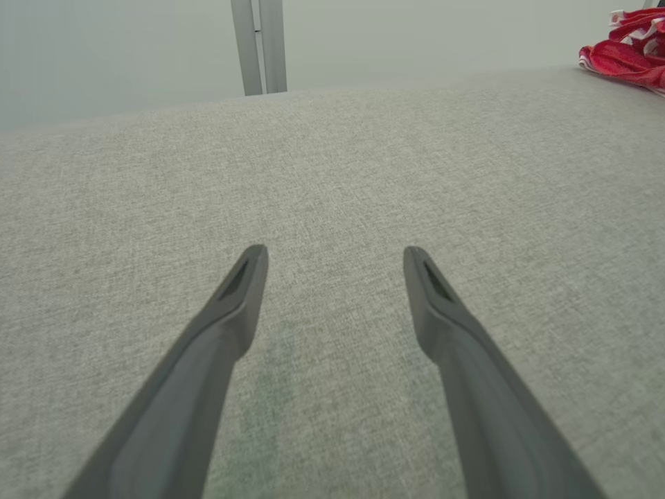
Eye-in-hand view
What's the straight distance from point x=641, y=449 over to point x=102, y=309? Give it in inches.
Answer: Approx. 7.6 inches
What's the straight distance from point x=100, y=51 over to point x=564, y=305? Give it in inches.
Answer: Approx. 25.8 inches
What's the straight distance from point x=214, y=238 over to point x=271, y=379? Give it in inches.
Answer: Approx. 2.9 inches
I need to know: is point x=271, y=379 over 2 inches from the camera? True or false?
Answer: True
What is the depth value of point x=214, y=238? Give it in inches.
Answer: Approx. 6.2 inches
